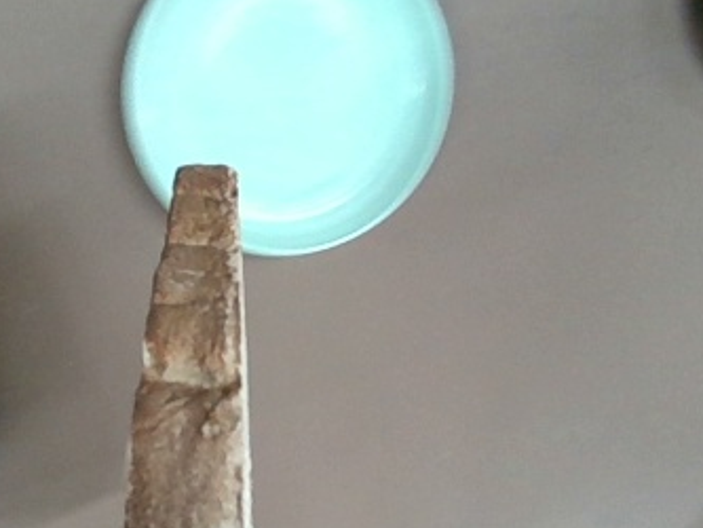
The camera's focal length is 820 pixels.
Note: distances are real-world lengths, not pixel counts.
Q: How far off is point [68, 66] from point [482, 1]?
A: approx. 10.4 inches
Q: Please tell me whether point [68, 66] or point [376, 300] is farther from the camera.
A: point [376, 300]
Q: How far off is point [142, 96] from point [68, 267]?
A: approx. 4.6 inches
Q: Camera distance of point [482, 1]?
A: approx. 21.5 inches
